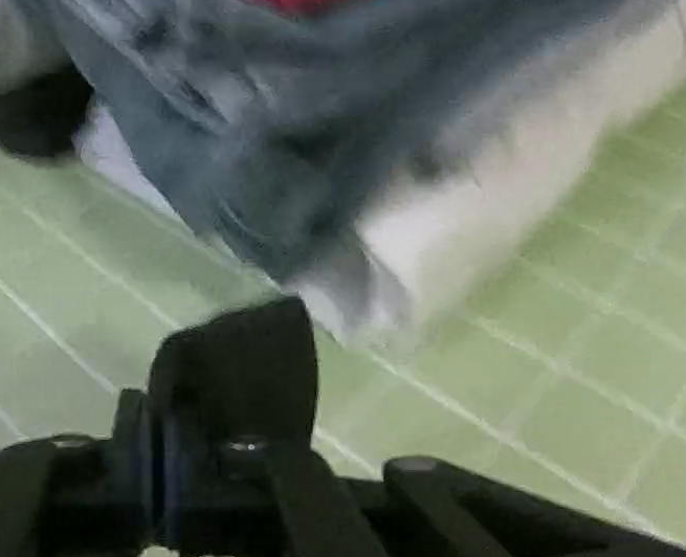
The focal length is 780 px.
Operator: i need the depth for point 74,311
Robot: 0.318 m.
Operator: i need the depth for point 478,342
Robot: 0.294 m.
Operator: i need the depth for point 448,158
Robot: 0.256 m.
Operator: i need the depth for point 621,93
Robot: 0.331 m.
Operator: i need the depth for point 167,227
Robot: 0.354 m.
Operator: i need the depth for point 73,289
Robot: 0.329 m.
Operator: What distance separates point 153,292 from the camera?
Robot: 0.325 m.
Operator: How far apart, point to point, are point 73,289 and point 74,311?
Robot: 0.015 m.
